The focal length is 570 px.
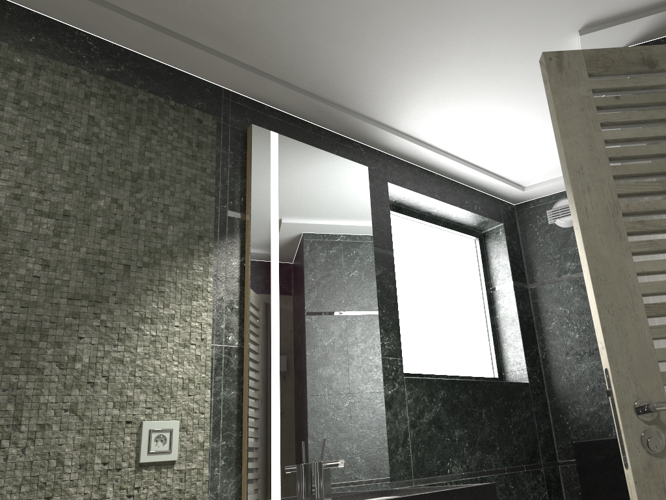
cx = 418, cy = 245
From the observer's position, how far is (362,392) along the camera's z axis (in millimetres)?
2508

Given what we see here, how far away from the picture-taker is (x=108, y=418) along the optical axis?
1.81m

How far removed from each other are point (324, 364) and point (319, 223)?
2.14 ft

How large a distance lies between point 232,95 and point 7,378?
1.46 m

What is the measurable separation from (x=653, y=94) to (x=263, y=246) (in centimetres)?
160

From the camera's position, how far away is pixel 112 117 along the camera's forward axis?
214 centimetres

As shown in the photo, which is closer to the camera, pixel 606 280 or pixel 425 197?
pixel 606 280

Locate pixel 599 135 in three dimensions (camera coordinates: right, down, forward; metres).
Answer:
(0.59, -0.36, 1.87)

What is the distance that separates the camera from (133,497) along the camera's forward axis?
1790mm

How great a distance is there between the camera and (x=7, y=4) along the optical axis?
2003mm

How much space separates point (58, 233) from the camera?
188 centimetres

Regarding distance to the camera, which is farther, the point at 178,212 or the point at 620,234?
the point at 178,212

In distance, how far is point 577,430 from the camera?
3.45 meters

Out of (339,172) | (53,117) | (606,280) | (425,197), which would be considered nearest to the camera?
(606,280)

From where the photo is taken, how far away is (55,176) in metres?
1.93

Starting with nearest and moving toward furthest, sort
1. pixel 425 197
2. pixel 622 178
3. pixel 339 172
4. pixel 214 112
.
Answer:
1. pixel 622 178
2. pixel 214 112
3. pixel 339 172
4. pixel 425 197

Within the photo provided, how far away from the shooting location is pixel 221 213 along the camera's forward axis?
2.34 meters

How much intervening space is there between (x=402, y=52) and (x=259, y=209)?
3.04ft

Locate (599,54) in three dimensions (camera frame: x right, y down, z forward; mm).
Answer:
(636, -668, 1985)

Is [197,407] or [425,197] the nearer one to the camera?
[197,407]

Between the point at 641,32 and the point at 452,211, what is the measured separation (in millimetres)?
1536

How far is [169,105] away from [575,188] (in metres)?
1.66

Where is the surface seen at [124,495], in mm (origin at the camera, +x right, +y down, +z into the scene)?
(-918, 778, 1774)
